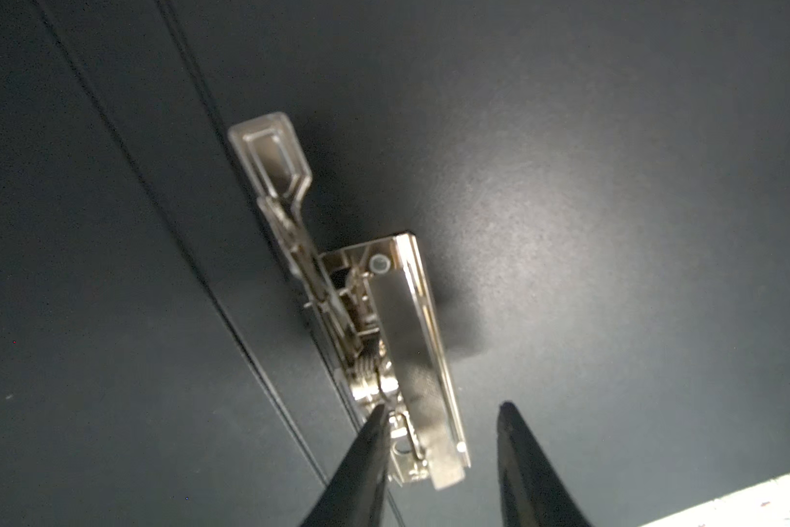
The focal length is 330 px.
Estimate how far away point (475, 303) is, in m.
0.101
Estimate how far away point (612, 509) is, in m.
0.174
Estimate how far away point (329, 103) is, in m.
0.071
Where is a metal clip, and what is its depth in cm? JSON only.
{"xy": [365, 282], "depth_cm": 8.4}
